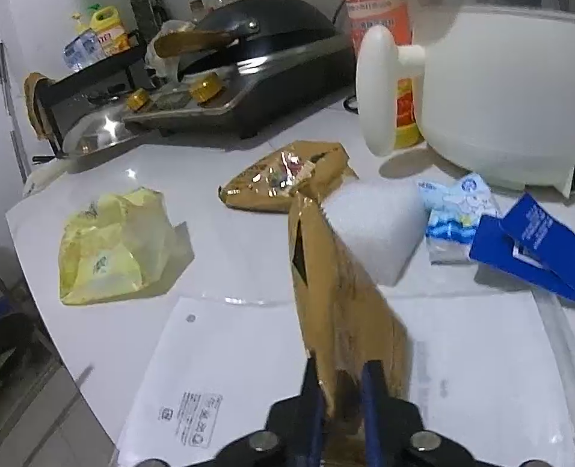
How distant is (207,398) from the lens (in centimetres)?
16.7

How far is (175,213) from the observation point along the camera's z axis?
13.57 inches

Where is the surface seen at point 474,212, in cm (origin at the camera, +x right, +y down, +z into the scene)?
(10.9, -1.4, 19.8)

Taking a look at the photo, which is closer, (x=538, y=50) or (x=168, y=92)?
(x=538, y=50)

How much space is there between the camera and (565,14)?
144mm

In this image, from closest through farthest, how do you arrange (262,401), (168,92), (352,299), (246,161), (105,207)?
(352,299) < (262,401) < (105,207) < (246,161) < (168,92)

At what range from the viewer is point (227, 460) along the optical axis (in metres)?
0.067

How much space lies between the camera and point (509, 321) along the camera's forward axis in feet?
0.502

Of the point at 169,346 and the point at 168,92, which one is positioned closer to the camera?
the point at 169,346

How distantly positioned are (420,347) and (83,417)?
52.06 inches

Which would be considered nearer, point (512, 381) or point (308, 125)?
point (512, 381)

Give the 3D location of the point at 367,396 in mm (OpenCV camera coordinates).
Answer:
(21, 44, 91)

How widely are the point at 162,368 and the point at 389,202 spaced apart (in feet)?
0.533

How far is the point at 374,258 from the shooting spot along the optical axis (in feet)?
0.642

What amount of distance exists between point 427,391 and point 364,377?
5.9cm

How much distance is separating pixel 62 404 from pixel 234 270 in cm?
134.6

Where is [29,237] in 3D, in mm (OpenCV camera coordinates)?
(-397, -7, 462)

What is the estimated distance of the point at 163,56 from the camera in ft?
1.112

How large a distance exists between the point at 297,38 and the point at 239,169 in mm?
292

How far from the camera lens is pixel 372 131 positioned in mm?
266

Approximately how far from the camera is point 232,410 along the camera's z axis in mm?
159

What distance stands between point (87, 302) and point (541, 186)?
1.220 ft

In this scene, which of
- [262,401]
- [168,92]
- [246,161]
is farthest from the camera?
[168,92]
